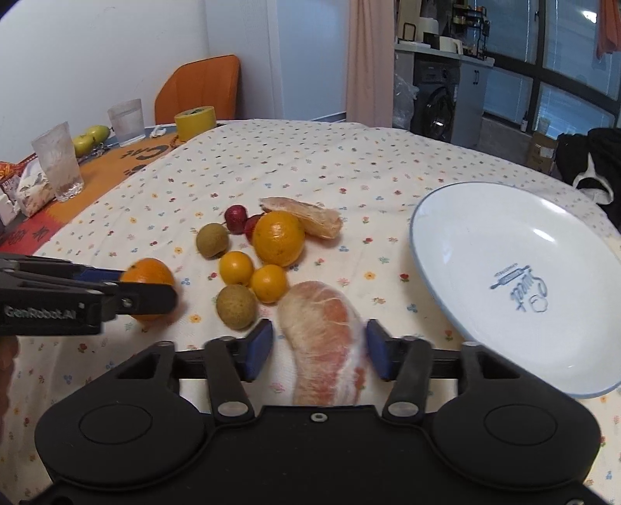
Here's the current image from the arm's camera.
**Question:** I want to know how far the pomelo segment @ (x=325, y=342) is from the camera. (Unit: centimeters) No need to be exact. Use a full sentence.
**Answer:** From the viewpoint of this photo, the pomelo segment @ (x=325, y=342) is 13 centimetres away.

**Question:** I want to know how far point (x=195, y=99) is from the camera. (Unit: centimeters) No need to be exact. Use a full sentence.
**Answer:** From the viewpoint of this photo, point (x=195, y=99) is 99 centimetres away.

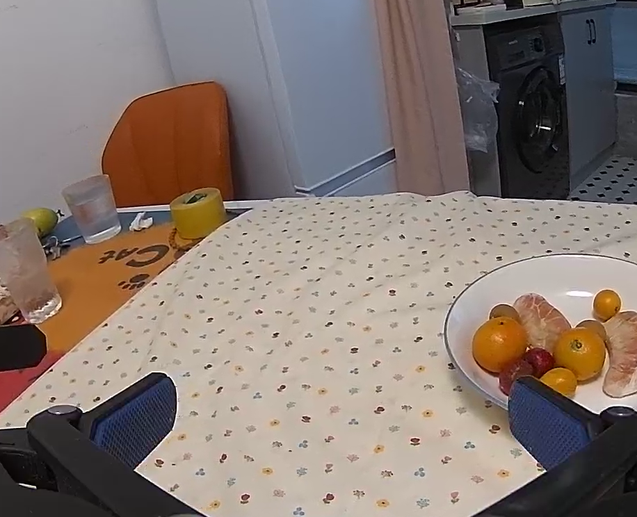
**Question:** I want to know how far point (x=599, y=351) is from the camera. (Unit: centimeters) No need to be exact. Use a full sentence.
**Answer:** From the viewpoint of this photo, point (x=599, y=351) is 33 centimetres away.

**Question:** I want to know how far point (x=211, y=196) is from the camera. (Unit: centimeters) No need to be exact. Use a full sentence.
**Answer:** From the viewpoint of this photo, point (x=211, y=196) is 76 centimetres away.

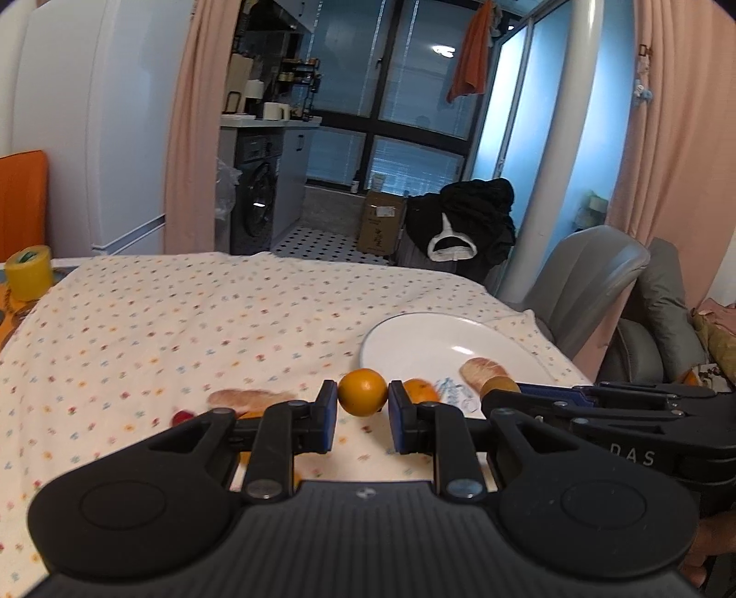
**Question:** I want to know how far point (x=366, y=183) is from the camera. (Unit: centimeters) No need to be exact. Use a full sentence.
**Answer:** From the viewpoint of this photo, point (x=366, y=183) is 270 centimetres away.

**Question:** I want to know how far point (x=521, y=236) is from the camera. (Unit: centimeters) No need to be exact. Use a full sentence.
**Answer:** From the viewpoint of this photo, point (x=521, y=236) is 125 centimetres away.

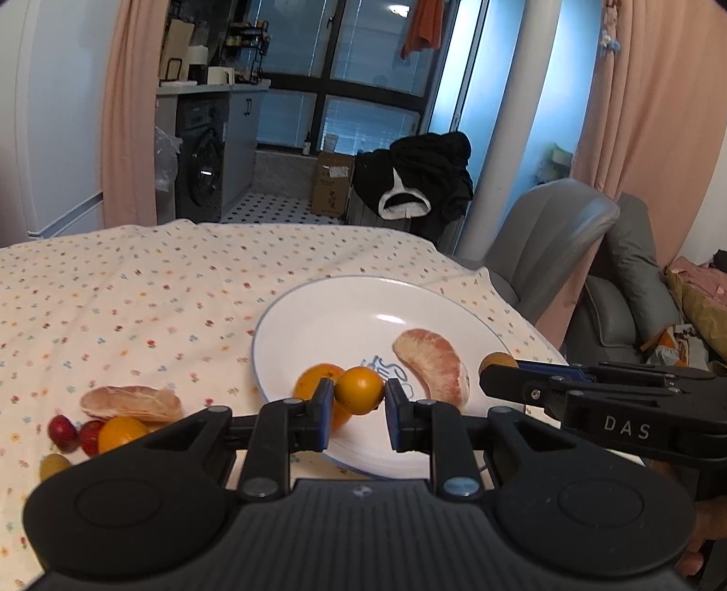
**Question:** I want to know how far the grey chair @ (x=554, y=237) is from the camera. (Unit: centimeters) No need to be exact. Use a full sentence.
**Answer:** From the viewpoint of this photo, the grey chair @ (x=554, y=237) is 96 centimetres away.

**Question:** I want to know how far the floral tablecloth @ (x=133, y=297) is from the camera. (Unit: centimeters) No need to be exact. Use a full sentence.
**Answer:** From the viewpoint of this photo, the floral tablecloth @ (x=133, y=297) is 29 centimetres away.

